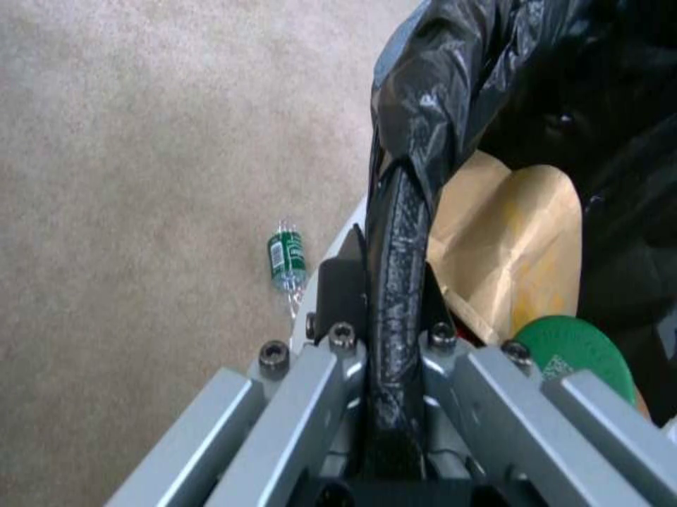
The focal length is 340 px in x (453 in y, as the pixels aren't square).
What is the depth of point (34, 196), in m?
0.509
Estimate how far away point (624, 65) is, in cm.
16.0
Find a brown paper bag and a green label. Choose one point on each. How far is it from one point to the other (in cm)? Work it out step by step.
Brown paper bag: pixel (504, 245), depth ~ 14.5 cm
Green label: pixel (285, 247), depth ~ 57.3 cm
Offset across the image ~ 15.7 cm
Depth offset = 57.3 - 14.5 = 42.8 cm
Distance = sqrt(offset across the image**2 + depth offset**2) = sqrt(15.7**2 + 42.8**2) = 45.6 cm
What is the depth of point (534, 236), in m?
0.147
